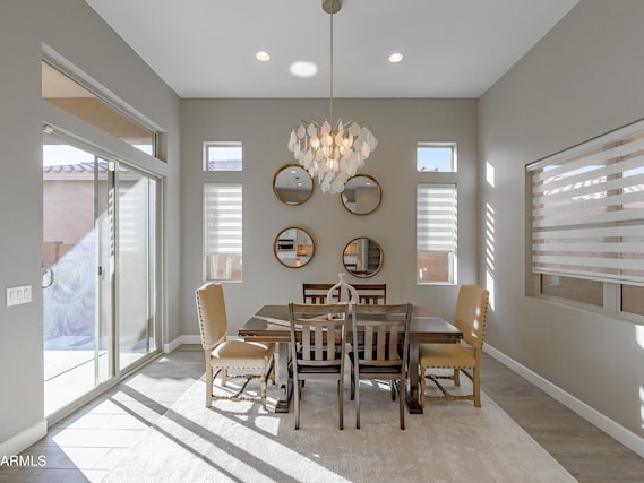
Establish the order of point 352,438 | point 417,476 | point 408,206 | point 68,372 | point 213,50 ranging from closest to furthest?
point 417,476
point 352,438
point 68,372
point 213,50
point 408,206

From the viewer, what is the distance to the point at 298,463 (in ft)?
7.24

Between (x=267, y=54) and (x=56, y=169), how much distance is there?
2231 millimetres

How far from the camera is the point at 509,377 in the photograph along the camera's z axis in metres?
3.65

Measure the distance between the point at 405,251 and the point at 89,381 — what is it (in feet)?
12.1

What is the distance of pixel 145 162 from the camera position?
13.0 ft

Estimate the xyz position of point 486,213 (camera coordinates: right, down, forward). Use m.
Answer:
(2.11, -0.36, 4.59)

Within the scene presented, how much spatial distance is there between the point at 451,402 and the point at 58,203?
353 centimetres

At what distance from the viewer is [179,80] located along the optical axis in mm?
4361

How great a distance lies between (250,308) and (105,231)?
207 cm

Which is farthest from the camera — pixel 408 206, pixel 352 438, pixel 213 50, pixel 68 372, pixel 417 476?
pixel 408 206

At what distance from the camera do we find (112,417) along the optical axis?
280cm

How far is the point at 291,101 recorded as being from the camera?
483 centimetres

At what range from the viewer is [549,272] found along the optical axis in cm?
337

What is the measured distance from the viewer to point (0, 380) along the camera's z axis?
2.19 metres

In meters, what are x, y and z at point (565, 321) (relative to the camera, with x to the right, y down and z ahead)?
(2.08, 0.69, 3.05)

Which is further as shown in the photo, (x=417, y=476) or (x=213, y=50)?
(x=213, y=50)

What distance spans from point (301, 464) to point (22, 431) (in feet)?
5.96

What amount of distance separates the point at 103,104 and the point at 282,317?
2532mm

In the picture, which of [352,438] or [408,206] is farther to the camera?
[408,206]

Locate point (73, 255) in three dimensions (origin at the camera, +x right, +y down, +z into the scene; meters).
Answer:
(-1.99, 0.11, 2.91)

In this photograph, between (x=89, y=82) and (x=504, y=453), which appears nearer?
(x=504, y=453)

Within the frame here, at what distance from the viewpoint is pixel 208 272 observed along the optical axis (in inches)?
195
